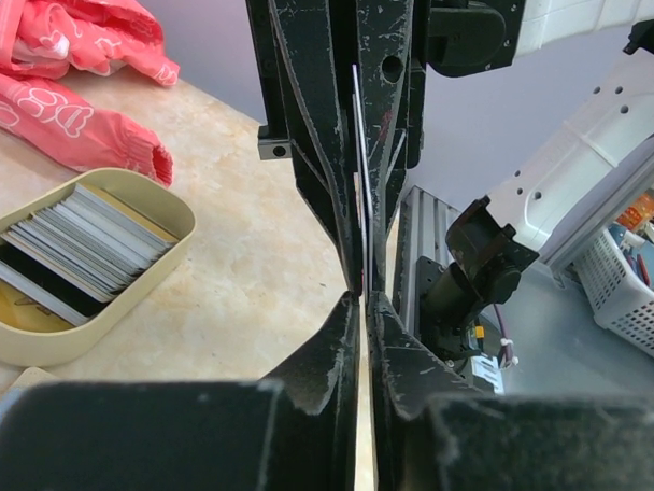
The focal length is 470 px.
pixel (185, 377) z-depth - 0.359 m
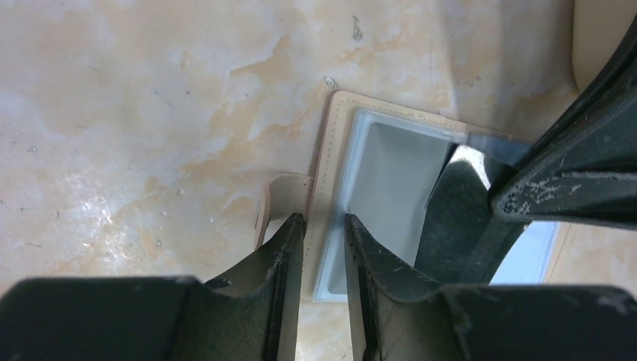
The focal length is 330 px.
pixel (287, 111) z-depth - 0.142 m
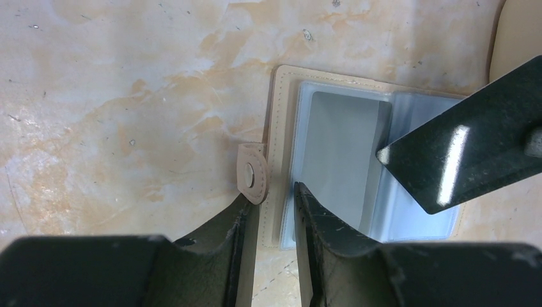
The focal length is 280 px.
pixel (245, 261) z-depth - 0.095 m
